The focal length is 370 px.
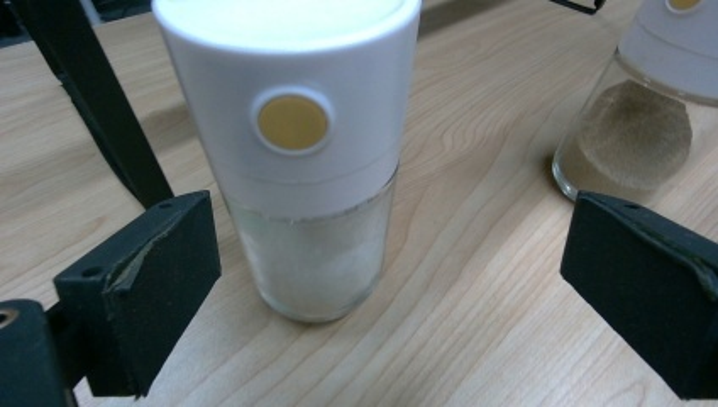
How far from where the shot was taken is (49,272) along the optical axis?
5.32 inches

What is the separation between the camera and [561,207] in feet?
0.547

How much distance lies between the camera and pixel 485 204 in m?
0.166

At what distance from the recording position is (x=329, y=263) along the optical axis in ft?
0.344

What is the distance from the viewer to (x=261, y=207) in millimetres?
88

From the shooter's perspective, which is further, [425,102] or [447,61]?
[447,61]

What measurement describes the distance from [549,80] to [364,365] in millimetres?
216

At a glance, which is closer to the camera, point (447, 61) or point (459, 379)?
point (459, 379)

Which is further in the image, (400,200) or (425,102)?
(425,102)

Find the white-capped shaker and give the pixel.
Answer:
[297,153]

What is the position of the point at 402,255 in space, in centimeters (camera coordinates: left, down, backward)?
(-1.7, 2.0, -14.6)

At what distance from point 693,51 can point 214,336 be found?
7.19 inches

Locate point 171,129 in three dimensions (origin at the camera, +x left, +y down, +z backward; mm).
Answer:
(98, -39, -190)

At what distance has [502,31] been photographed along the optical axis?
0.281m

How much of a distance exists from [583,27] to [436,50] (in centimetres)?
13.4

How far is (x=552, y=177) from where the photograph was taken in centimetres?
17.9

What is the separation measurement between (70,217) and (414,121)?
16.7 cm

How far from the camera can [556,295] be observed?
5.43 inches
